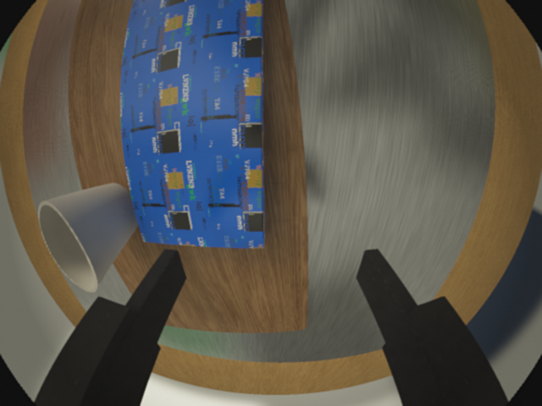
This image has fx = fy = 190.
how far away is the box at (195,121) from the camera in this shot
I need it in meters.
0.110 meters
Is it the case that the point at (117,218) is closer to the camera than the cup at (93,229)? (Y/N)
N
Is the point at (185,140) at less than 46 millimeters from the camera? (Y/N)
N
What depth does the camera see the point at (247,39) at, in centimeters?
9.0 centimeters
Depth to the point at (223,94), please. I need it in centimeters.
10.4 centimeters
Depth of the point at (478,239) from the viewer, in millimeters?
1090 millimeters
